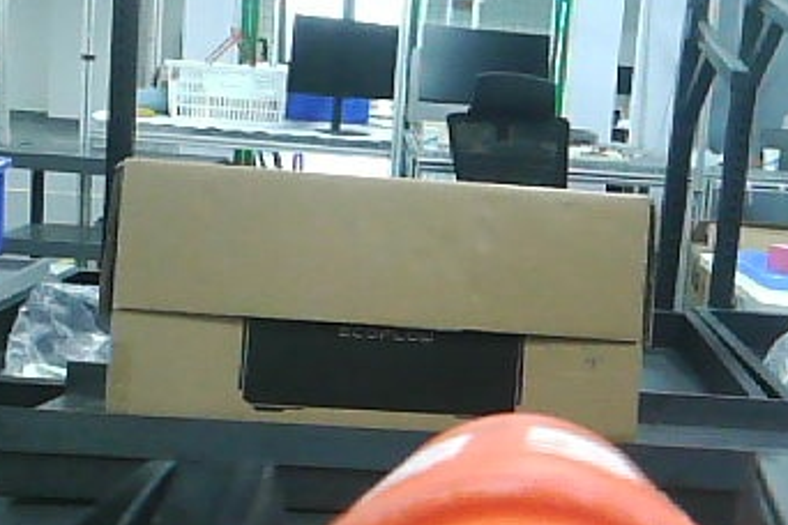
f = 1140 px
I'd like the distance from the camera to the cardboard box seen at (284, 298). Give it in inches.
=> 38.0 inches.
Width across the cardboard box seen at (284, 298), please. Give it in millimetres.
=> 211 millimetres.
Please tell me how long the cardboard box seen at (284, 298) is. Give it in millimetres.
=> 447 millimetres.
